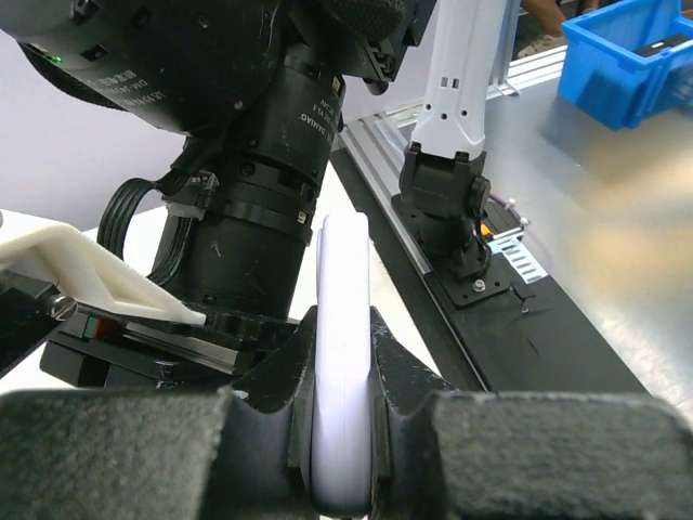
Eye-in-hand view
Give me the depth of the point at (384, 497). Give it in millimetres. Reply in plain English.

It's about 69 mm away.

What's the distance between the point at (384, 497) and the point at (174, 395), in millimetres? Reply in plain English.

Just about 48 mm.

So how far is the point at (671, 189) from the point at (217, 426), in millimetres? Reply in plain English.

About 685 mm.

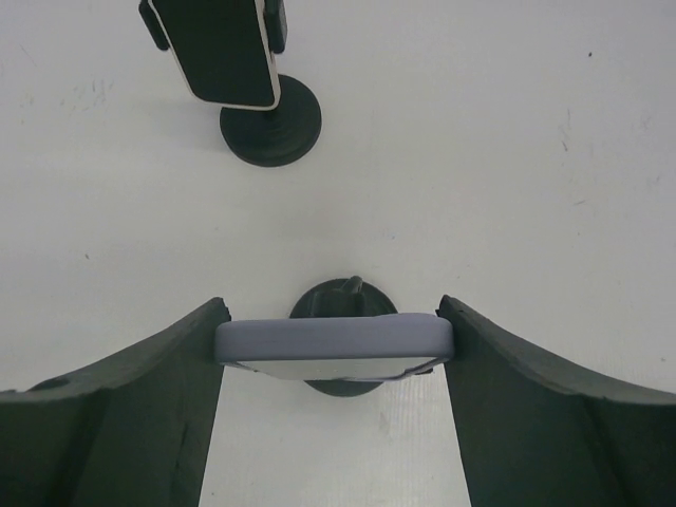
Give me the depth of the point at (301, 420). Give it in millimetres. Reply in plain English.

It's about 386 mm away.

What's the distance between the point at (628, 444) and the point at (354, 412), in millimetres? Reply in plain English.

Just about 358 mm.

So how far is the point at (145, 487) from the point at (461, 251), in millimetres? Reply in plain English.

About 389 mm.

